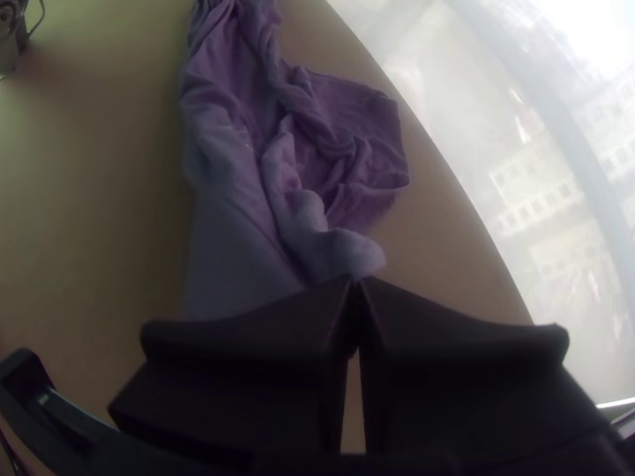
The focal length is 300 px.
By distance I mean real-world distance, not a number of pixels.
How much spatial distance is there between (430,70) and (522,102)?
26.6 cm

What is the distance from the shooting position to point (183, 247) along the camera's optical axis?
27.8cm

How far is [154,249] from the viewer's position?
0.265 metres

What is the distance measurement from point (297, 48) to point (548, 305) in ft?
2.632

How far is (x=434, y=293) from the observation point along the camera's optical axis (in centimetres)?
37.3

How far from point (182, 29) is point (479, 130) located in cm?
67.0

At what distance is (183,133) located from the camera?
31.2 centimetres

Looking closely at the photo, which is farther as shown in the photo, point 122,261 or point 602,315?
point 602,315

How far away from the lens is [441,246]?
40.5 cm

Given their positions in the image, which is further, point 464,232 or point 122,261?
point 464,232

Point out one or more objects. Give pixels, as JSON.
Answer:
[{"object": "t-shirt", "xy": [241, 239]}]

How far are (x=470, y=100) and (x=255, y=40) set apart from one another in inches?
20.79

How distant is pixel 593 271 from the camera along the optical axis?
0.467 meters

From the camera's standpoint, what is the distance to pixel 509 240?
640 mm

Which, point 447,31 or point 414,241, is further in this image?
point 447,31

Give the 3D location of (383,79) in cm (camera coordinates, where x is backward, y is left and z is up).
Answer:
(-49.7, -11.7, 29.2)

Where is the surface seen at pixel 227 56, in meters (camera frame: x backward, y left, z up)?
(-0.344, 0.129, 0.238)

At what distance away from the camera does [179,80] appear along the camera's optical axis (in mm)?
330
